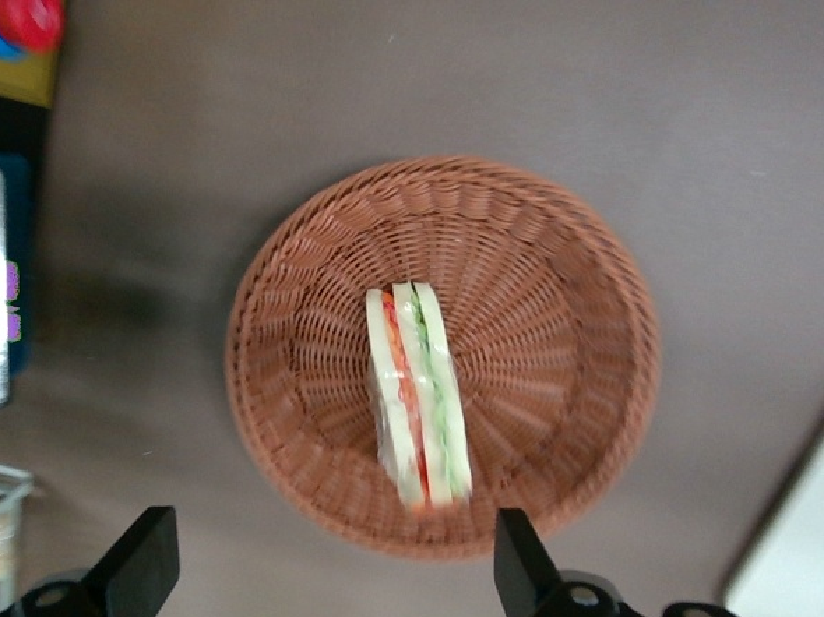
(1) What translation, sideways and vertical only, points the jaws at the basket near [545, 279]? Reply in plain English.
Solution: Just 13.1 cm to the right and 5.9 cm up.
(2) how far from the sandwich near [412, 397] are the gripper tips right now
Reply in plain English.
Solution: 18.0 cm from the fingertips.
